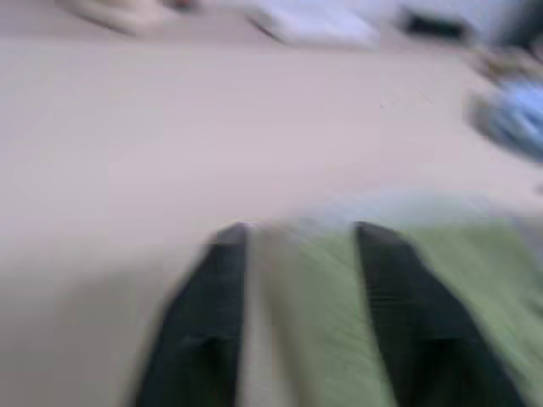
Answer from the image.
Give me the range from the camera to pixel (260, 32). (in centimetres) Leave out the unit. 50.2
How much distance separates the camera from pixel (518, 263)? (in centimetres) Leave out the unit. 23.3
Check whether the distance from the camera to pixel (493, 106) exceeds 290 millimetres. yes
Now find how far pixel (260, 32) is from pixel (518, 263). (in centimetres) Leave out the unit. 44.9
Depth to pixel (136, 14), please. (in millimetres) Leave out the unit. 395
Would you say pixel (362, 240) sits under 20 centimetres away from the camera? yes
